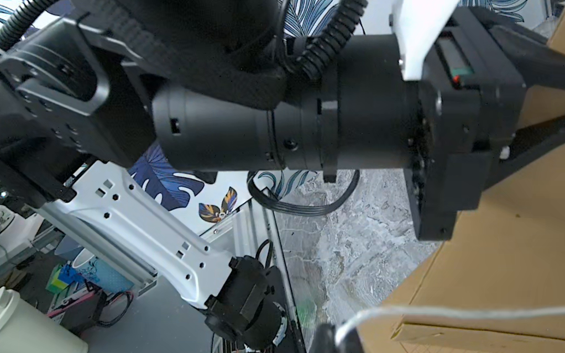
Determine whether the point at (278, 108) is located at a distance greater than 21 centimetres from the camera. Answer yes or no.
No.
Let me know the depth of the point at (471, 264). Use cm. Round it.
23 centimetres.
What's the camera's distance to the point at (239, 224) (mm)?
808 millimetres.
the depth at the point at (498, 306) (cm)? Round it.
27 centimetres.
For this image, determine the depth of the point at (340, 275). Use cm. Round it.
59 centimetres.
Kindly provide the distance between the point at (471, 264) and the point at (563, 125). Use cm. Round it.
11 centimetres.
